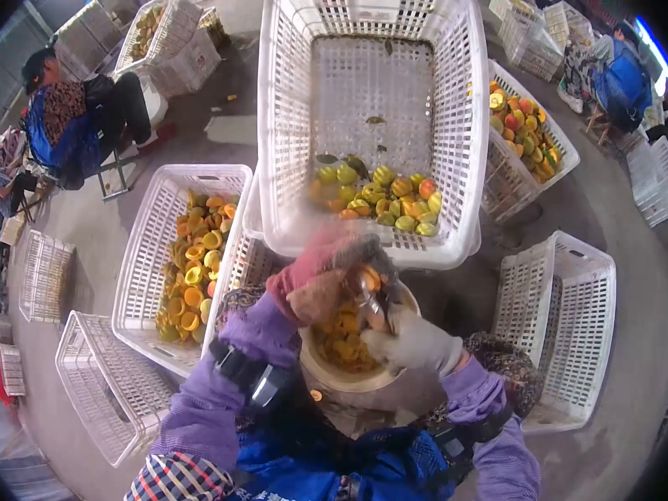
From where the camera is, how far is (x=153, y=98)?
2.918ft

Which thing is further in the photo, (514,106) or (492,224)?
(492,224)

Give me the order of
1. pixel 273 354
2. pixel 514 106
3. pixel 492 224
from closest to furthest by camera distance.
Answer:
1. pixel 273 354
2. pixel 514 106
3. pixel 492 224

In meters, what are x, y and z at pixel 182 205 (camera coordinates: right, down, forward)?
(-0.512, -0.156, 0.754)

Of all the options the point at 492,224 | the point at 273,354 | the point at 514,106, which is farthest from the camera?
the point at 492,224

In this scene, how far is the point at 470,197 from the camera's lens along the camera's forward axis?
0.37 meters

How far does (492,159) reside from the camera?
0.64 metres

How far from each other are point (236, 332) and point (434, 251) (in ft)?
1.16

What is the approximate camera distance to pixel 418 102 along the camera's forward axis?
0.54 metres

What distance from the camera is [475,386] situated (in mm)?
241

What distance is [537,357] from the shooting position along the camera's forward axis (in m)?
0.40

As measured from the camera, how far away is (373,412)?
0.65 meters

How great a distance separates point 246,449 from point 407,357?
27.9 centimetres

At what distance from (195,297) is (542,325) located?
2.848ft

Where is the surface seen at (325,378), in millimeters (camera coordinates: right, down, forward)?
(-15, 271, 495)

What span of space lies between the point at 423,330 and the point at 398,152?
18.93 inches

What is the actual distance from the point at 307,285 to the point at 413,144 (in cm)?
50.2

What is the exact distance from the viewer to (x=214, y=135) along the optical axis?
0.98 meters

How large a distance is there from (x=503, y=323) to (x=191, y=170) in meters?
1.01

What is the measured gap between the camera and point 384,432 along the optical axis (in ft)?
1.18

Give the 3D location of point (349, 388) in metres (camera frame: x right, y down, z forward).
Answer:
(0.035, 0.280, 0.469)

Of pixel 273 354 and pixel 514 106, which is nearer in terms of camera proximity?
pixel 273 354
